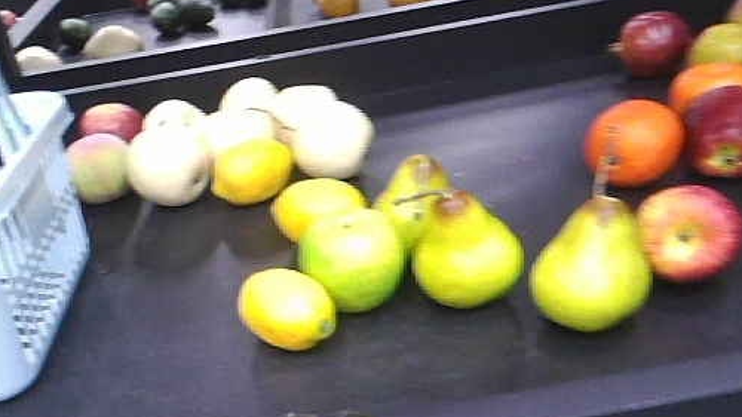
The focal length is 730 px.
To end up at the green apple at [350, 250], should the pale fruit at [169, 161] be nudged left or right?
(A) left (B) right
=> (B)
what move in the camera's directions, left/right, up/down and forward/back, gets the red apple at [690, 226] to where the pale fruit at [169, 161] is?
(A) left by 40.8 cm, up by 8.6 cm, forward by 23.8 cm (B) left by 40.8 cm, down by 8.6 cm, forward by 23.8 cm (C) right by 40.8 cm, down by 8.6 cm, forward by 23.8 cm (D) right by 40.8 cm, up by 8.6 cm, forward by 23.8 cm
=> (A)
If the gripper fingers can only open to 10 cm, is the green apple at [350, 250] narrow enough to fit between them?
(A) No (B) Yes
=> (B)
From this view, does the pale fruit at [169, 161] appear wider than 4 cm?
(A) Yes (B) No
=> (A)
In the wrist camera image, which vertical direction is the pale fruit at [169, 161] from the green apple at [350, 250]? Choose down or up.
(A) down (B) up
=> (B)
